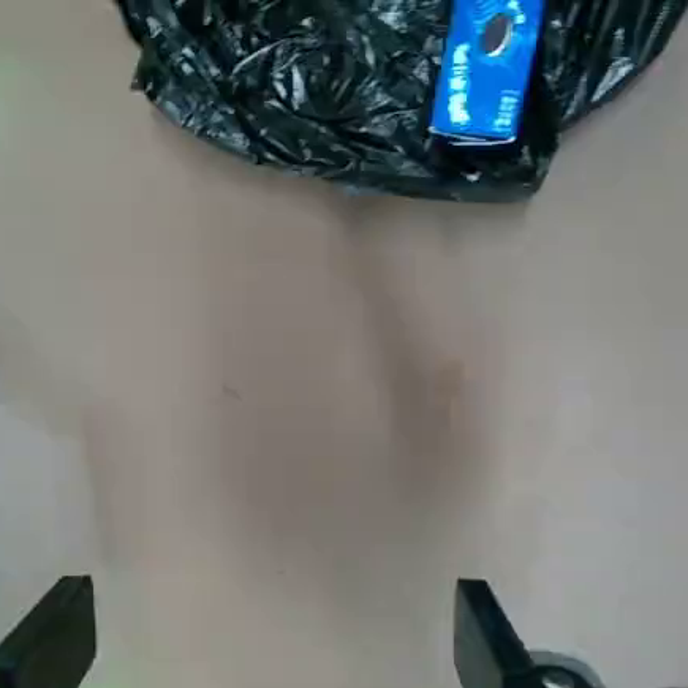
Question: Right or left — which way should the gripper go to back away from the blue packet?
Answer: left

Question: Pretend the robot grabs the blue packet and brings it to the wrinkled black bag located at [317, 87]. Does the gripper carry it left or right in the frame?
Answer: left

